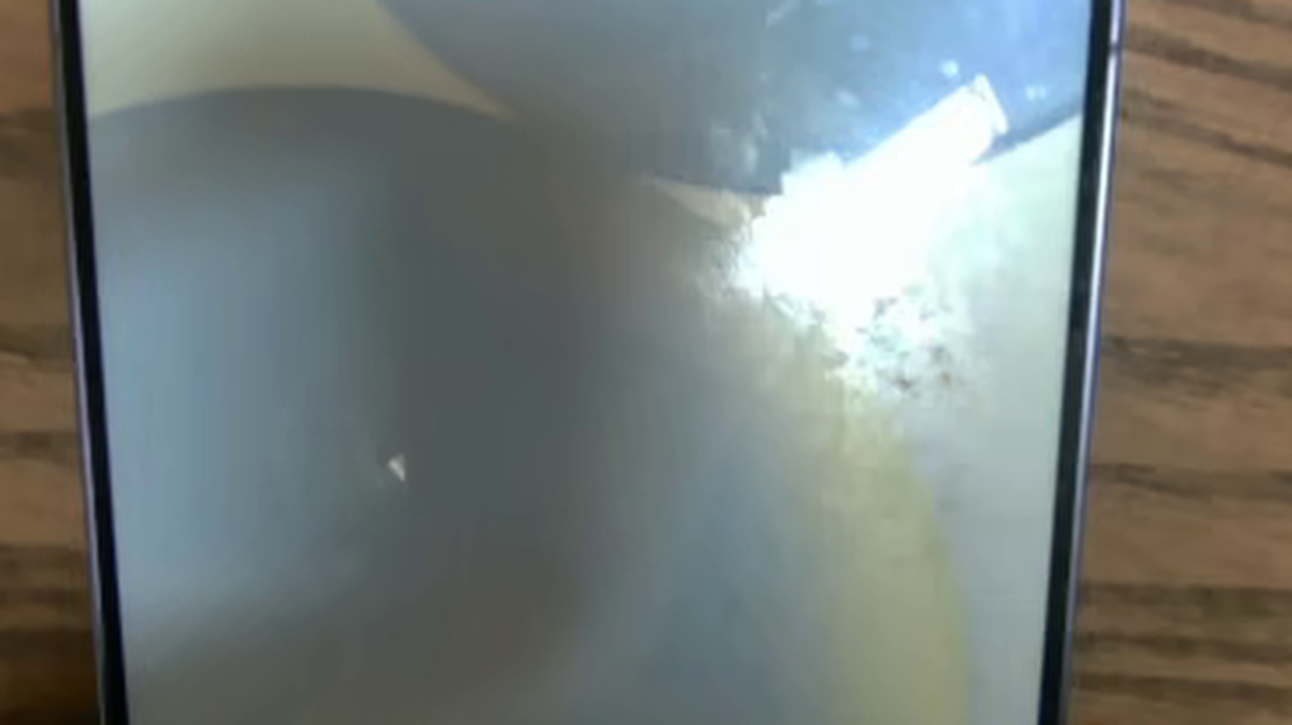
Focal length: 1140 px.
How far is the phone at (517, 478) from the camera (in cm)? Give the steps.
Real size: about 7.7 cm
Endpoints: (87, 481), (1080, 476)
Size in pixels = sqrt((1080 - 87)^2 + (481 - 476)^2) = 993 px
Depth = focal length * real size / size in pixels = 1140 * 7.7 / 993 = 8.8 cm
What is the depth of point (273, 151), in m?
0.08
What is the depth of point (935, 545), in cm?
8.8
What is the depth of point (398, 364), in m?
0.08
